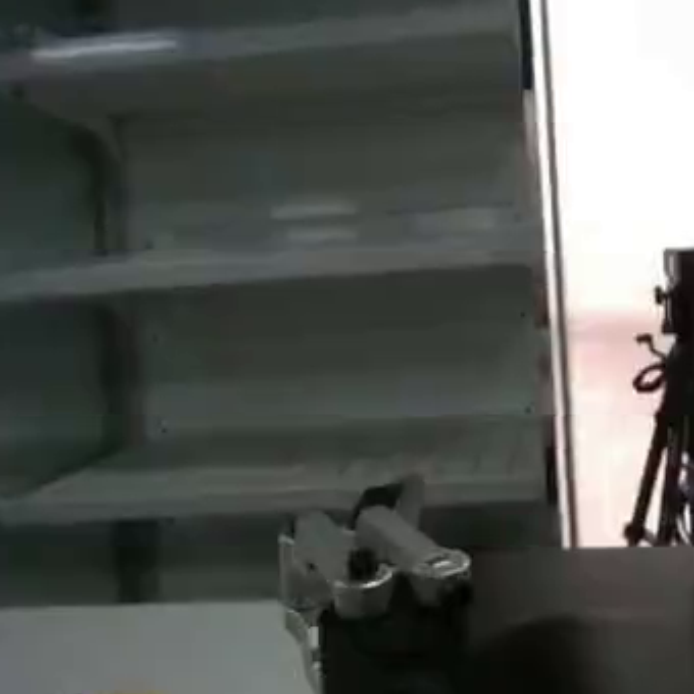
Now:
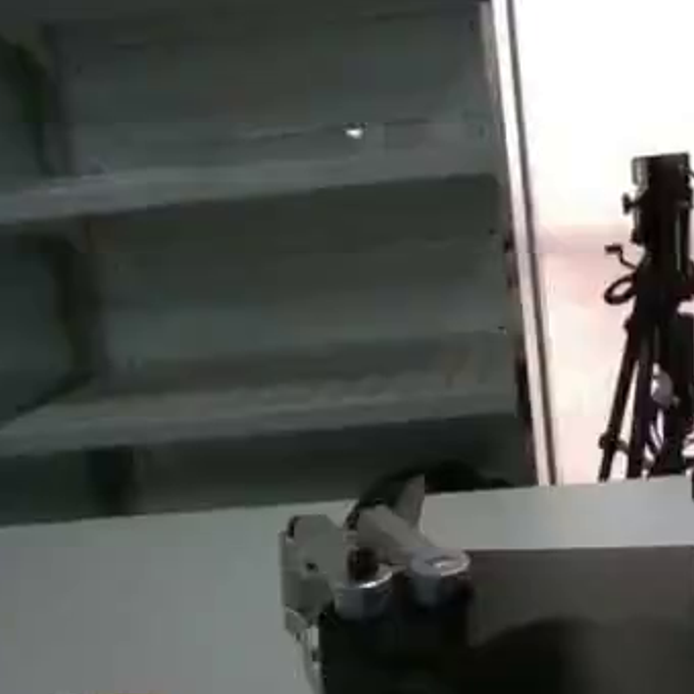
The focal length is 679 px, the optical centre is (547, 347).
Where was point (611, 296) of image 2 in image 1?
[641, 384]
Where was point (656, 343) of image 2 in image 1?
[685, 434]
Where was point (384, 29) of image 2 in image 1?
[430, 123]
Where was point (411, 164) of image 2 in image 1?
[451, 253]
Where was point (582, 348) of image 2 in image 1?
[611, 436]
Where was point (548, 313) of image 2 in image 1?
[575, 397]
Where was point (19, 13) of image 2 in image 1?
[96, 103]
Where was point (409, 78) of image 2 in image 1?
[450, 169]
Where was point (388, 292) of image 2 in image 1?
[419, 373]
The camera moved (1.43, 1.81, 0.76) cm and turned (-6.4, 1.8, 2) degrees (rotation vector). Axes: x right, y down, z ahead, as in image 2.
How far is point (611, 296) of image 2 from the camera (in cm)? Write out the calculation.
Match in image 1: (641, 384)
Lens distortion: small
Without the rotation = (641, 384) rotated by (6.4, -1.8, -2) degrees = (619, 305)
Parallax in y = 305 − 296 = 9 px, too small to triangulate
Depth ≈ 132.5 cm
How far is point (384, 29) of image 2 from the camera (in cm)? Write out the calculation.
Match in image 1: (430, 123)
Lens distortion: small
Without the rotation = (430, 123) rotated by (6.4, -1.8, -2) degrees = (393, 38)
Parallax in x = 393 − 384 = 9 px, too small to triangulate
Depth ≈ 130.8 cm
